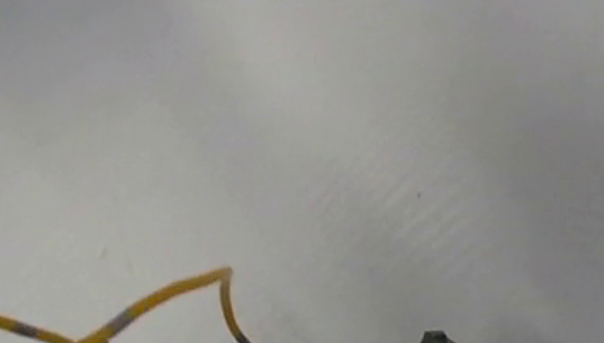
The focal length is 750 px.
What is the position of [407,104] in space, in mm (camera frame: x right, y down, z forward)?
(33, -20, 240)

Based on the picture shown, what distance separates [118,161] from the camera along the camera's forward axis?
0.901ft

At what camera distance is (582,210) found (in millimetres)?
215

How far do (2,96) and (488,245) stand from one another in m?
0.20

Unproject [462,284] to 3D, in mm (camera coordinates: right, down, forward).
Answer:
(48, 34, 222)

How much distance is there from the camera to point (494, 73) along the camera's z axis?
0.23 meters

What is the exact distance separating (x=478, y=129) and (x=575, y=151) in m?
0.03

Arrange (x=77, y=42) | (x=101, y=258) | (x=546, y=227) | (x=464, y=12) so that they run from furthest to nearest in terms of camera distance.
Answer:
(x=77, y=42) > (x=101, y=258) > (x=464, y=12) > (x=546, y=227)

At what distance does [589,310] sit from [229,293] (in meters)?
0.11

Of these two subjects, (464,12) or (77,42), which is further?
(77,42)

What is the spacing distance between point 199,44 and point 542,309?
147 millimetres

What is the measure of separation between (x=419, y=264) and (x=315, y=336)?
40 mm

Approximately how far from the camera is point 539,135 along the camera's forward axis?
224mm

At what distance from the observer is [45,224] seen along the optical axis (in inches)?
11.05

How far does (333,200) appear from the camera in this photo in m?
0.24

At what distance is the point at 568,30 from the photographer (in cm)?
22.8

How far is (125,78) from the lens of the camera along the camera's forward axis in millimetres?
281

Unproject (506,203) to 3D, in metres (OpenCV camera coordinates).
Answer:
(0.060, 0.010, 0.223)

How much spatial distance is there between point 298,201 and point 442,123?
0.05 m

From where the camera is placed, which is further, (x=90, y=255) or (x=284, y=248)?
(x=90, y=255)

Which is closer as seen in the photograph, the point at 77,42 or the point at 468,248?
the point at 468,248

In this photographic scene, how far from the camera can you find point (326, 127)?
9.77 inches

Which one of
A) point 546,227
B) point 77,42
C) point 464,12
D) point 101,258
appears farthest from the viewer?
point 77,42
